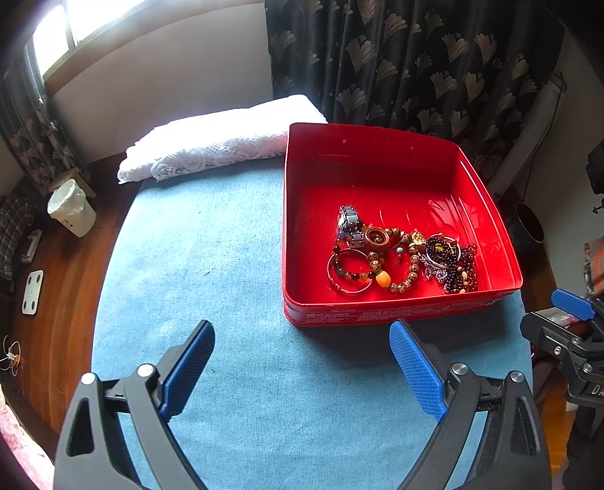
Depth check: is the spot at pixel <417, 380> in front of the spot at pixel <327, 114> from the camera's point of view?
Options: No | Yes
Yes
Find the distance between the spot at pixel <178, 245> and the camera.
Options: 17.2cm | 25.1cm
25.1cm
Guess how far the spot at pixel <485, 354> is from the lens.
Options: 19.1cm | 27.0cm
19.1cm
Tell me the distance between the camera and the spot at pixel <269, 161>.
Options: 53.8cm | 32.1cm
32.1cm
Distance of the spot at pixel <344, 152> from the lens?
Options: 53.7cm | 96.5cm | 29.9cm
29.9cm
